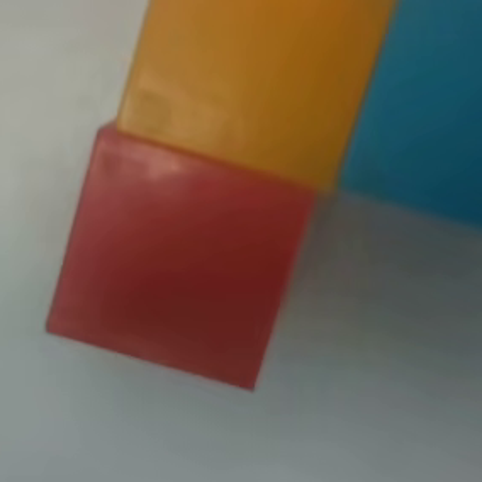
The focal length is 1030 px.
- Can I get the width of the red matte cube at pixel 180,257, in centimetres? Round it.
- It measures about 4 centimetres.
- Estimate the distance from the camera to the orange matte cube at pixel 265,43. Measure in centimetres. Round it.
- That's 18 centimetres.
- Depth to the red matte cube at pixel 180,257, please. Measure in centimetres. Round it.
- Depth: 19 centimetres.
